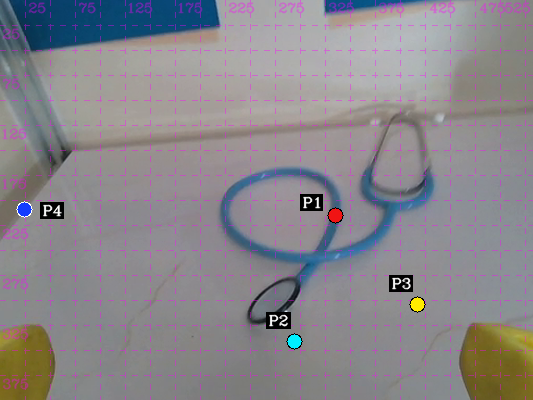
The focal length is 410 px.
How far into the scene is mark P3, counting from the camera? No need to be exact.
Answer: About 30 centimeters
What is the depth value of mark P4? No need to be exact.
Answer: About 46 centimeters
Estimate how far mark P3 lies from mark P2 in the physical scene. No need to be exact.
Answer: About 9 centimeters
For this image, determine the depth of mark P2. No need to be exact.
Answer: About 29 centimeters
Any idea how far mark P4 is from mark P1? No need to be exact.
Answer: About 35 centimeters
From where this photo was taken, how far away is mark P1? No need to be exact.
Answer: About 38 centimeters
